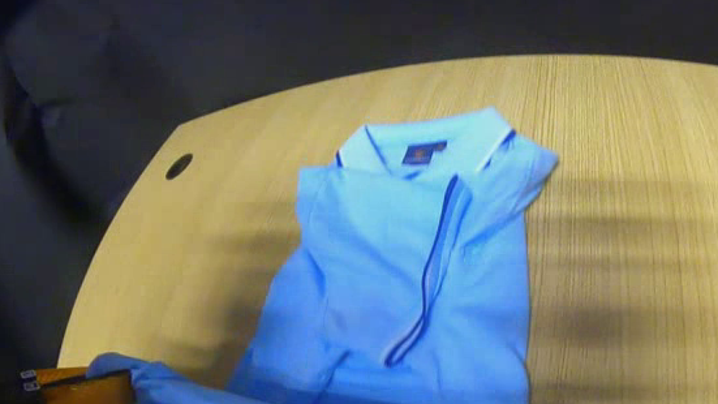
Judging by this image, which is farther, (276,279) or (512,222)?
(276,279)

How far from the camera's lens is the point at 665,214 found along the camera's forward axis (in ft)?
0.820

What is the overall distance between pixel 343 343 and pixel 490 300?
104 mm

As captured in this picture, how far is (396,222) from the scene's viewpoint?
32.6cm

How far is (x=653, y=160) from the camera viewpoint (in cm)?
29.2

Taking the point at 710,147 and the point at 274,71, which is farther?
the point at 274,71

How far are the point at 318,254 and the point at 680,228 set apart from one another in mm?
281

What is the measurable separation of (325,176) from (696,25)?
44.7 cm

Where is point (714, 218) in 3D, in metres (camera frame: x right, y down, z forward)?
(0.259, -0.003, 0.229)

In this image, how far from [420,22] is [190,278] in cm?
41.7

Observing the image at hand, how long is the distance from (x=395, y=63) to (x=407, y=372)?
0.470 metres

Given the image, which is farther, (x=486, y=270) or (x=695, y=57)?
(x=695, y=57)

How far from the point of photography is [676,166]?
0.278 meters

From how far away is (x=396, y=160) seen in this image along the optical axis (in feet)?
1.341

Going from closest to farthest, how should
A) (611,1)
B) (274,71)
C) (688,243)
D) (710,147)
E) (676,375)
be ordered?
(676,375) → (688,243) → (710,147) → (611,1) → (274,71)

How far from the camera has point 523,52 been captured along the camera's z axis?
48.6 centimetres

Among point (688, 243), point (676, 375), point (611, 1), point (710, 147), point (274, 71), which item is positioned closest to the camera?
point (676, 375)

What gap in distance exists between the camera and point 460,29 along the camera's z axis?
480 millimetres

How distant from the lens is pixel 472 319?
249mm

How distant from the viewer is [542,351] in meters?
0.219

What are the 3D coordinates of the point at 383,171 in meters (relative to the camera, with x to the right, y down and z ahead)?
(0.022, -0.032, 0.387)

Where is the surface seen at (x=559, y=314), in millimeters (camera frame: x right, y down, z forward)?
(126, 80, 232)

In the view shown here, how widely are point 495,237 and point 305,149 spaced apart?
0.285 metres
